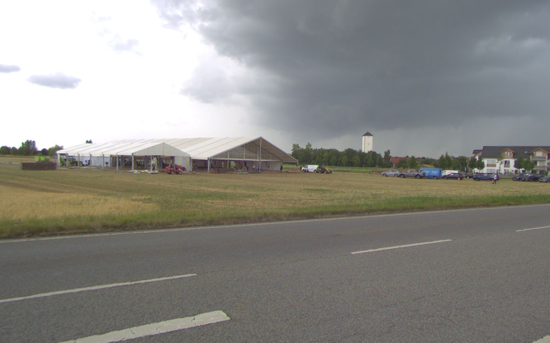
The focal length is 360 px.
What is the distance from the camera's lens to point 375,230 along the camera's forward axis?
9.04 metres

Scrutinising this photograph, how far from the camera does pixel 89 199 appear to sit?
14425 millimetres

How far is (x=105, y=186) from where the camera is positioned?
2946 cm

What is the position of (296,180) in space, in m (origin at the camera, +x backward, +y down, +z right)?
(-46.62, 1.08, 2.82)

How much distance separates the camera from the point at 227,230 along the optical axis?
8.61 meters

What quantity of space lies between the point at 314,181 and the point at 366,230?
35757 millimetres

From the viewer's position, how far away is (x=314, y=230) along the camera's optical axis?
28.8ft

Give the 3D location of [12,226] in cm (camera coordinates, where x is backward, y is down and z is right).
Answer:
(-776, 115, -569)

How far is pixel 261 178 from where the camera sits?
155 feet

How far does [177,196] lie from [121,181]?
618 inches

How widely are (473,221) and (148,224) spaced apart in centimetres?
924

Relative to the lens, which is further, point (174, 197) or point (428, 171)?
point (428, 171)

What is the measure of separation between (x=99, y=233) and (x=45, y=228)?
120 cm

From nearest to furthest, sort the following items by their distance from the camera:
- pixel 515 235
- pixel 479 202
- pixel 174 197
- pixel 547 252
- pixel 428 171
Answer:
1. pixel 547 252
2. pixel 515 235
3. pixel 479 202
4. pixel 174 197
5. pixel 428 171

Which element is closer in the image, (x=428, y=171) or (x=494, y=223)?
(x=494, y=223)

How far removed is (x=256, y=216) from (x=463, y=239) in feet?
17.9

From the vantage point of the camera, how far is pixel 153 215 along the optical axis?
9618mm

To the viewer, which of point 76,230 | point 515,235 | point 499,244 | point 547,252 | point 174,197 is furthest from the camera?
point 174,197

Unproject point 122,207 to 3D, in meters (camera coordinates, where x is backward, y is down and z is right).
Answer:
(-12.95, 1.26, -5.50)

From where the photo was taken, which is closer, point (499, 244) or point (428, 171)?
point (499, 244)

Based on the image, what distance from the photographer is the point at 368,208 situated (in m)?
13.3

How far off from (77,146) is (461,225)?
267 feet

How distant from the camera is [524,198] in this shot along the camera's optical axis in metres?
19.8
